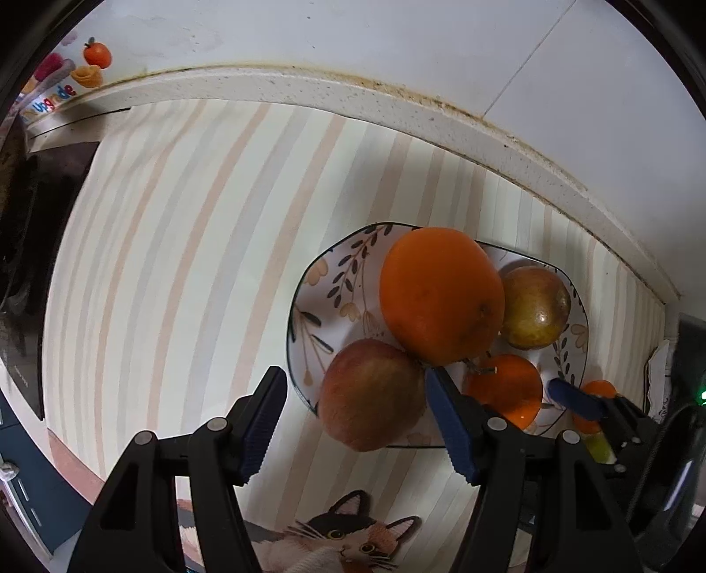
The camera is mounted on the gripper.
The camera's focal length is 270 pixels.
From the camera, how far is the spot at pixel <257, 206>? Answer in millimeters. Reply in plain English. The distance from the camera to the spot at pixel <257, 206> is 200 mm.
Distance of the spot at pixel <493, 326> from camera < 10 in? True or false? True.
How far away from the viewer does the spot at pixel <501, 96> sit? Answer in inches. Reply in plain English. The estimated depth of the spot at pixel <501, 96> from the camera is 5.7 in.
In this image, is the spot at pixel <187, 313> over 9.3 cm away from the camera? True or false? True.
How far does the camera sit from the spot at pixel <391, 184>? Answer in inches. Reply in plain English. The spot at pixel <391, 184> lies at roughly 8.4 in from the camera.
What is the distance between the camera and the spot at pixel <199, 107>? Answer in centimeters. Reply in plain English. Measured from the camera, the spot at pixel <199, 107> is 20.1 cm away.
